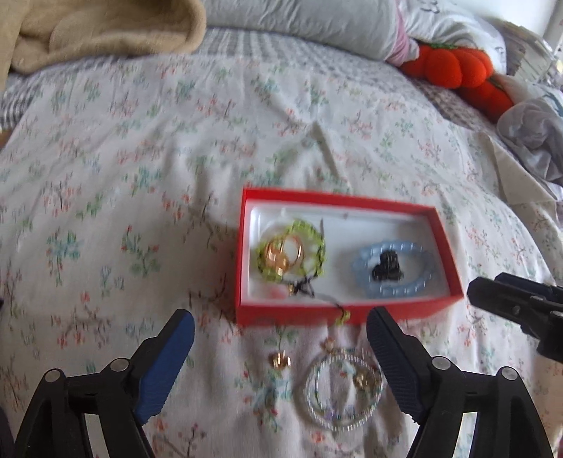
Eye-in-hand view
So how far away from us is pixel (438,287) in this picture?
1) 66.4 cm
2) 28.6 cm
3) 43.5 cm
4) 18.7 cm
-> 4) 18.7 cm
What's the camera depth reading for pixel (331,335)?
1) 14.2 cm
2) 20.1 cm
-> 2) 20.1 cm
I want to know how far pixel (287,216) is from the camera.
1) 4.5 cm
2) 9.7 cm
3) 20.7 cm
4) 44.5 cm
-> 3) 20.7 cm
